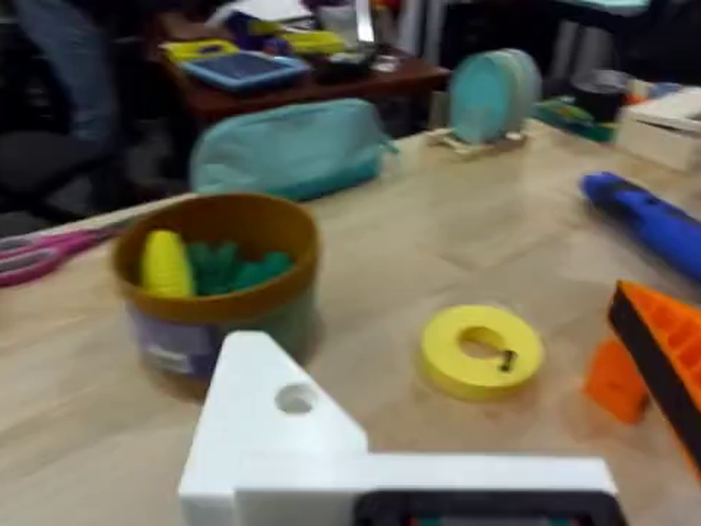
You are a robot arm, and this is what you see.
Given pixel <354, 167> and pixel <638, 63>, return the one farther from the camera. Answer in a sentence.
=> Pixel <638, 63> is further.
what's the real distance pixel <433, 231> to pixel <85, 366>
Tell me briefly.
=> About 13.7 in apart.
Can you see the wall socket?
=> no
